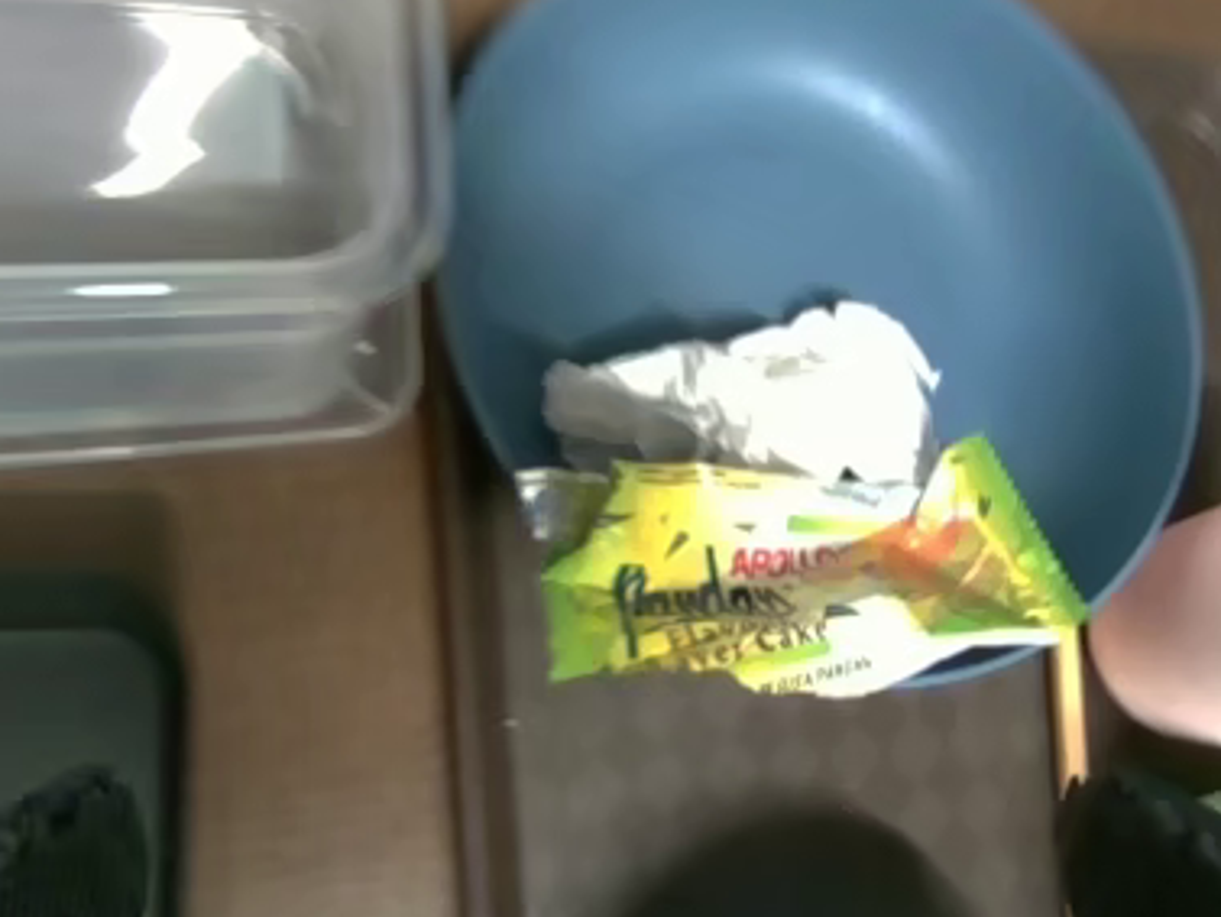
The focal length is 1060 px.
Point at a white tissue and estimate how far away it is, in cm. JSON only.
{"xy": [798, 400], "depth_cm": 25.7}
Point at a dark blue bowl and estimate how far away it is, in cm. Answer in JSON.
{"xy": [782, 124], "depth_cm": 30.8}
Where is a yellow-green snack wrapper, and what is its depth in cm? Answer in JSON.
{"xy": [811, 584], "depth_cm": 23.1}
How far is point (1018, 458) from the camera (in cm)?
29.3
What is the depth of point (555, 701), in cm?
26.1
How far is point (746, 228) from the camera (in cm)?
30.2
